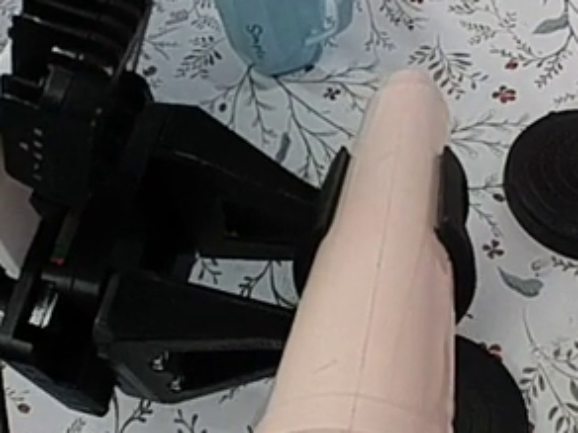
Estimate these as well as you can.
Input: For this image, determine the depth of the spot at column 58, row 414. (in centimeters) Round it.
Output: Around 37 centimeters
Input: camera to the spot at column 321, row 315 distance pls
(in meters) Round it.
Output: Around 0.12 meters
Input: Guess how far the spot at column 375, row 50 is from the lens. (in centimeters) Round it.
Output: Around 50 centimeters
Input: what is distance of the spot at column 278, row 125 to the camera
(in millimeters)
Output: Around 469 millimeters
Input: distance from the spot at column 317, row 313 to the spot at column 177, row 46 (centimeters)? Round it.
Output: Around 45 centimeters
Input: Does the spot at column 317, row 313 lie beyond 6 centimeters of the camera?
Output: Yes
